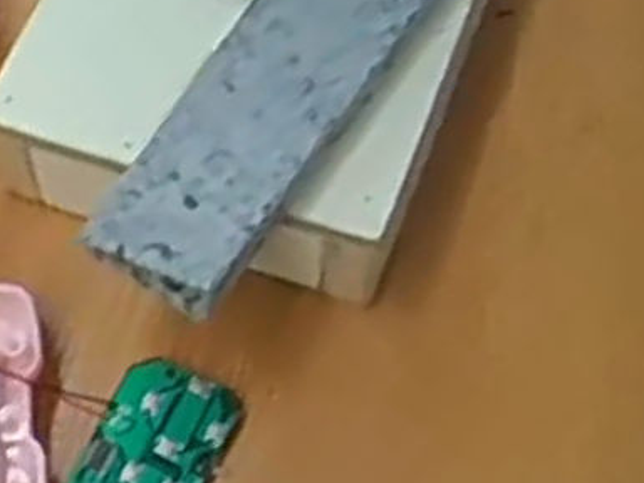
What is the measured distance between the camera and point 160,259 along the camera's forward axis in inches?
14.84

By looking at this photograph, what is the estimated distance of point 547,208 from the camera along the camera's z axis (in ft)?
1.530

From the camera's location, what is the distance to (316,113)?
40.4 centimetres

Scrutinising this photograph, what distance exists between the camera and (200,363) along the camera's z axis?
1.385 feet

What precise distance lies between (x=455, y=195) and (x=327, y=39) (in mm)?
84

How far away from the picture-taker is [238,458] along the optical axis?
40.5 centimetres

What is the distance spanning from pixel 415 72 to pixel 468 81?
7.0cm

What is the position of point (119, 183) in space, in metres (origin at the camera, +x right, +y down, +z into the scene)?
(-0.060, -0.017, 0.390)

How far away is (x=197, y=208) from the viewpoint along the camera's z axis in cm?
38.4

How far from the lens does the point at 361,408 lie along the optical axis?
41.5 centimetres

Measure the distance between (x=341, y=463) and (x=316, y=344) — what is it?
41mm

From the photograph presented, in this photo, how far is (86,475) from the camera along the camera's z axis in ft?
1.307

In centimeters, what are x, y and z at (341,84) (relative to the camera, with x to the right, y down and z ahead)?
(0.5, -4.7, 40.8)

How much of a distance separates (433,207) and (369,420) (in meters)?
0.086

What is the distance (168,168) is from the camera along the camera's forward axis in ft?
1.285

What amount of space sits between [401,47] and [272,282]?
0.284 ft

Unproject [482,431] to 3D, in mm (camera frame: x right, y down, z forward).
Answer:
(50, 60, 418)
